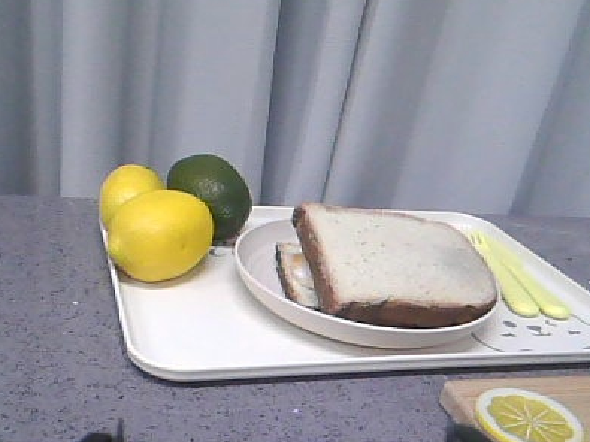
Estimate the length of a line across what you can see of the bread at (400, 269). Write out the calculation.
Physical size ~ 13.5 cm
Edges: (304, 259), (493, 280)
Apparent size = sqrt((493 - 304)**2 + (280 - 259)**2) = 190 px
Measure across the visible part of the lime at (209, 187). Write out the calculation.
Physical size ~ 6.9 cm
Edges: (185, 158), (242, 225)
Apparent size = sqrt((242 - 185)**2 + (225 - 158)**2) = 88 px
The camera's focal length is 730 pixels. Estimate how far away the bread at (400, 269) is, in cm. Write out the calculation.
Distance = focal length * physical size / apparent size = 730 * 13.5 / 190 = 51.9 cm
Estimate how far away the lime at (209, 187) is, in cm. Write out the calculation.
Distance = focal length * physical size / apparent size = 730 * 6.9 / 88 = 57.2 cm
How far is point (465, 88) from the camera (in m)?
0.737
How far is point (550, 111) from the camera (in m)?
0.756
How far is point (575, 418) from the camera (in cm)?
41.5
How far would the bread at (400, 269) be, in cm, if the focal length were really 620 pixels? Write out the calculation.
Distance = focal length * physical size / apparent size = 620 * 13.5 / 190 = 44.1 cm
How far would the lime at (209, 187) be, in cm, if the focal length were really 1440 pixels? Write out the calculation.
Distance = focal length * physical size / apparent size = 1440 * 6.9 / 88 = 112.9 cm
